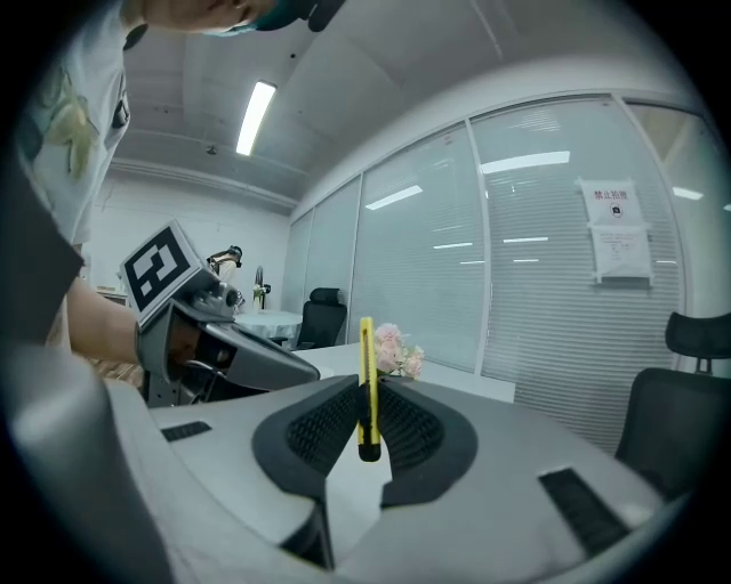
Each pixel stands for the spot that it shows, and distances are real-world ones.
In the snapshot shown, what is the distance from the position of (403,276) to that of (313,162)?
117.15 inches

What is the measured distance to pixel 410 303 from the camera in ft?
3.65

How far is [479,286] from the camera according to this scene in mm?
803

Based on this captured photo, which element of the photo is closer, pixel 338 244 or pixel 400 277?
pixel 400 277

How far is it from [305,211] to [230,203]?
162.6cm

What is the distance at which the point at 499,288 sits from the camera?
0.73 meters

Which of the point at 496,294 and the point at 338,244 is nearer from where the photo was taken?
the point at 496,294

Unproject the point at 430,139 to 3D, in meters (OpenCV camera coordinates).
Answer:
(0.523, -1.190, 1.069)

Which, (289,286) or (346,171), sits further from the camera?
(289,286)

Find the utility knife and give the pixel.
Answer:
[367,383]

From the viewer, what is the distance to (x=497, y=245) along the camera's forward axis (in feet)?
2.44

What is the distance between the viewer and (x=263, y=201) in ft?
10.01

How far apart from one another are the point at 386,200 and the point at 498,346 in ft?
4.34

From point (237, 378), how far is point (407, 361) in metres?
0.31

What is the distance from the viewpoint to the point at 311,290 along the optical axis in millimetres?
2247

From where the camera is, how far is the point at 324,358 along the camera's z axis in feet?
2.93

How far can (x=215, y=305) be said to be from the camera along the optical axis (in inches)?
4.89

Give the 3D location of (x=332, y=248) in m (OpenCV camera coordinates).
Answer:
(-0.366, -0.463, 1.933)
